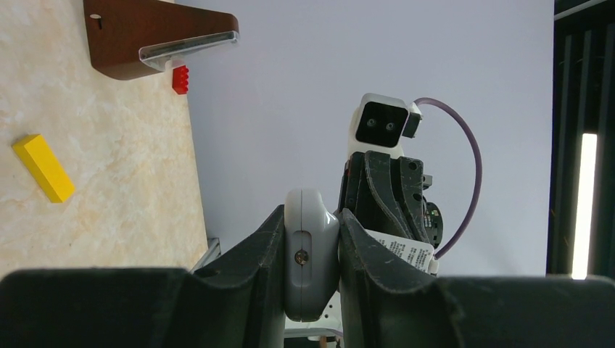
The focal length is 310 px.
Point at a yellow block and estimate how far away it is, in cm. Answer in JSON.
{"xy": [32, 150], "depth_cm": 32.0}
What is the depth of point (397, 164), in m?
0.270
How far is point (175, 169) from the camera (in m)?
0.670
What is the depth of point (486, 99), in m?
0.818
